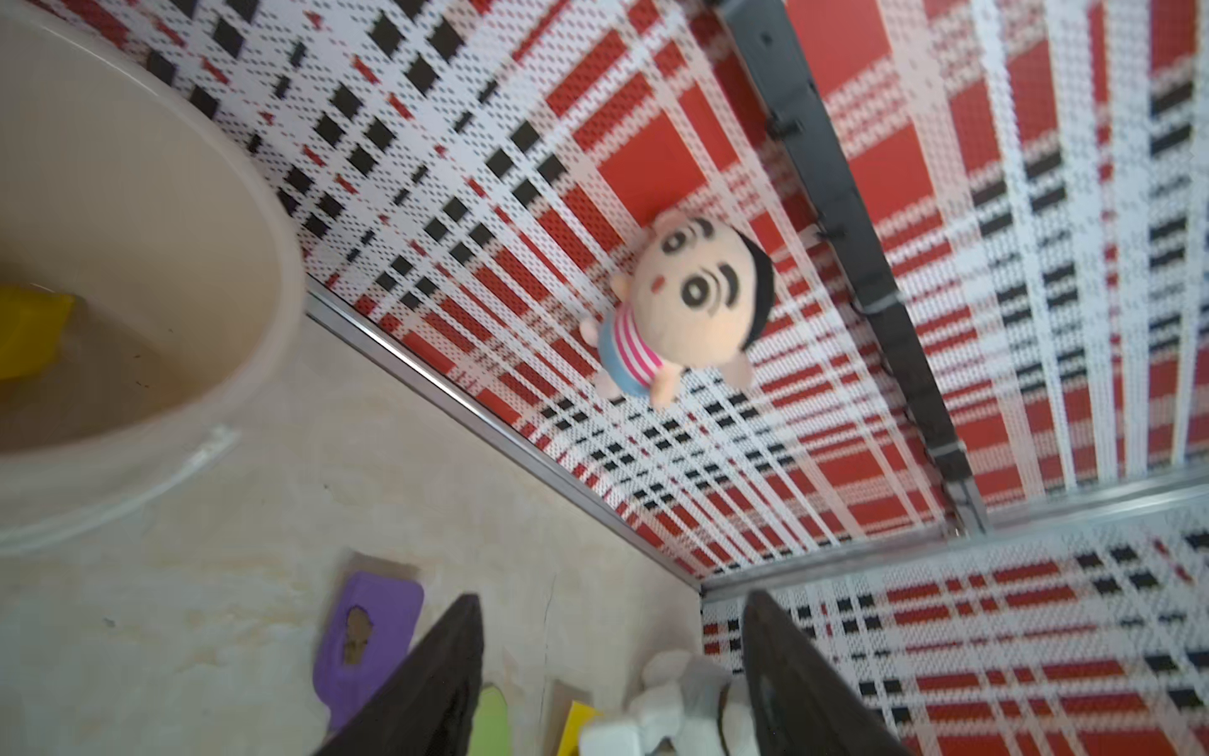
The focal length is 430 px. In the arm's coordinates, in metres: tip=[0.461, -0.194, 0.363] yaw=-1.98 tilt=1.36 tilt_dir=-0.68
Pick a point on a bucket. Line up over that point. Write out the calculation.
Bucket: pixel (145, 222)
Going straight down, the gripper lands at: (156, 734)
Gap right in the picture ≈ -0.158 m
Gap up in the picture ≈ 0.211 m
Picture right, in the arm's axes = (cos(yaw), sin(yaw)) = (cos(-1.98), sin(-1.98)) = (-0.398, -0.917)
Picture up, in the arm's axes = (-sin(yaw), cos(yaw)) = (0.917, -0.398)
Move = gap right × picture right + gap up × picture up = -0.158 × (-0.398, -0.917) + 0.211 × (0.917, -0.398) = (0.256, 0.061) m
Target = tip + move = (0.461, -0.194) + (0.256, 0.061) = (0.717, -0.133) m
Distance to move = √(0.256² + 0.061²) = 0.263 m
Lined up before moving (within 0.02 m)? 0.263 ≥ 0.02, so no
